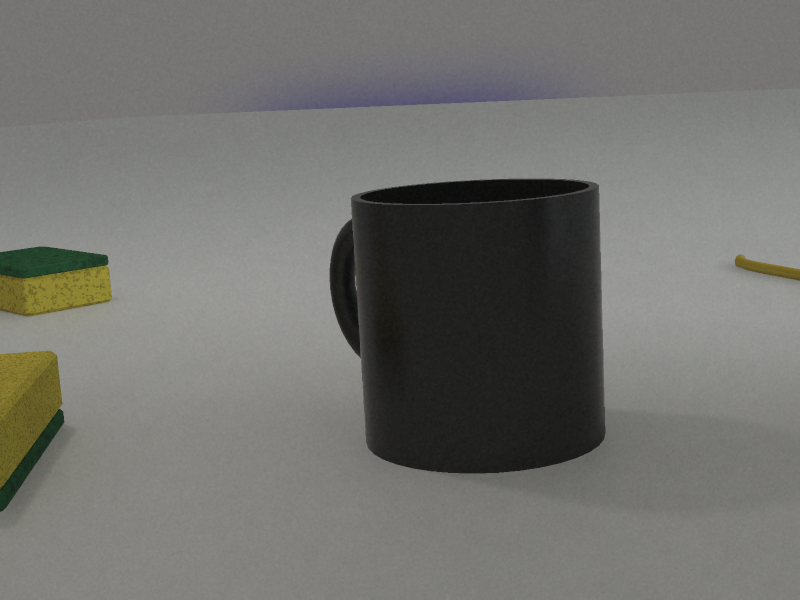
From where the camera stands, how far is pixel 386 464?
0.383 metres

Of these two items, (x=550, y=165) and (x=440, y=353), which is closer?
(x=440, y=353)

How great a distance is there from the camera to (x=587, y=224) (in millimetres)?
373

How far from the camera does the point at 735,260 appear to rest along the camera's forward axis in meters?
0.708

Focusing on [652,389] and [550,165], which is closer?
[652,389]

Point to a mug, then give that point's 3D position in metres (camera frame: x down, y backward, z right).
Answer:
(475, 321), at (0.006, -0.361, 0.023)

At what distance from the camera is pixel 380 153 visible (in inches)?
78.83

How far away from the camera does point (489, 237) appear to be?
356 mm

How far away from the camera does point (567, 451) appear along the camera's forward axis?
376 millimetres

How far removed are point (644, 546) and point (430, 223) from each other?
4.47 inches

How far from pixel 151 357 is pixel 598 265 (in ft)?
0.826

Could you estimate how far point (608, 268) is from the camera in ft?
2.400

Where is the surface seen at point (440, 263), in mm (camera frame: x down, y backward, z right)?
(-11, -359, 12)

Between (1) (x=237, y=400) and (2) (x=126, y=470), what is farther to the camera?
(1) (x=237, y=400)

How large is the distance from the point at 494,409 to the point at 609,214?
0.659 m

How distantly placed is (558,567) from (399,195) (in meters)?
0.167

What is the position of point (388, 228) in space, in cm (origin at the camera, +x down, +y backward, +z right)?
(-2.2, -36.7, -0.4)

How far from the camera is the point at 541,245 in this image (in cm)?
36.0
